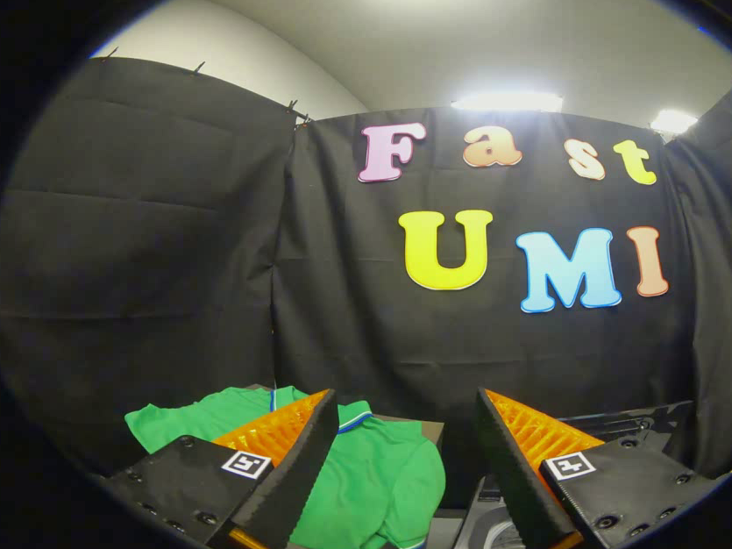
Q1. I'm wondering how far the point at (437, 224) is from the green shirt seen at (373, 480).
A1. about 37 inches

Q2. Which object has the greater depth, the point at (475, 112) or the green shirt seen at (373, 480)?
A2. the point at (475, 112)

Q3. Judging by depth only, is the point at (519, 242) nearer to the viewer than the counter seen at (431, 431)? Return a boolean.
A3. false

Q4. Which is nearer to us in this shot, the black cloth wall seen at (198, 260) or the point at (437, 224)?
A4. the black cloth wall seen at (198, 260)

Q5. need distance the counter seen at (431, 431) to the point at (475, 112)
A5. about 55 inches

